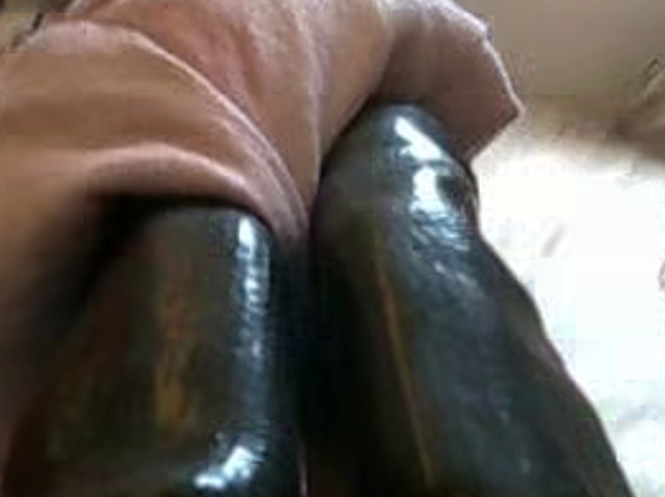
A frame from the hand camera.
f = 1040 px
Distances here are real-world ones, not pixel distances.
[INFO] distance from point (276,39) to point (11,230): 2.8cm
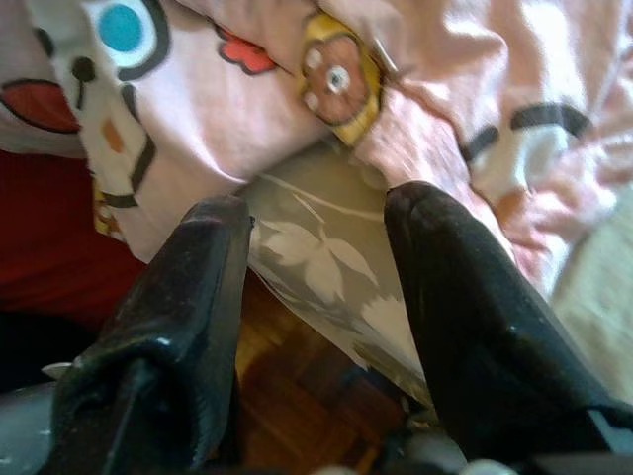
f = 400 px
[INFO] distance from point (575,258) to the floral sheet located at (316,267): 15.6cm
